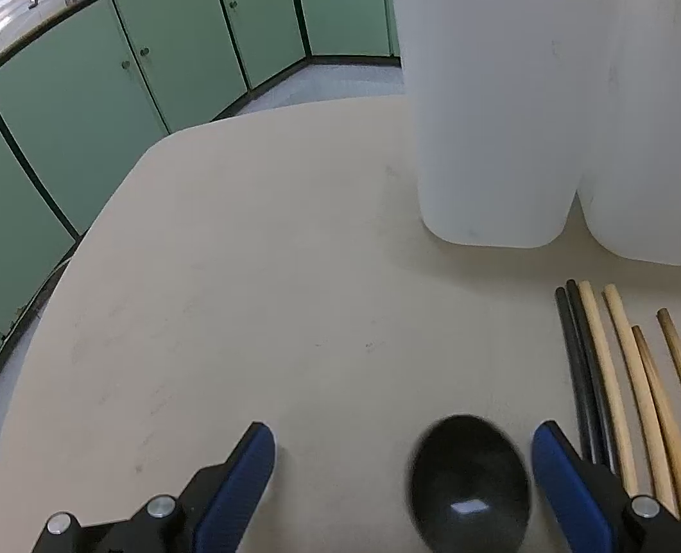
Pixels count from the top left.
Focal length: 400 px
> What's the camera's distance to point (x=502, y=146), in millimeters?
124
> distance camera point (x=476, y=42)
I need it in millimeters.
95
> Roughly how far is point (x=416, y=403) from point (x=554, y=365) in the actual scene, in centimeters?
5
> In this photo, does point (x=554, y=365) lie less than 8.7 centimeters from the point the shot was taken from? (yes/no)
no
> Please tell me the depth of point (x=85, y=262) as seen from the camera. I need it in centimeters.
23
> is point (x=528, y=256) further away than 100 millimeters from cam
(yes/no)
yes
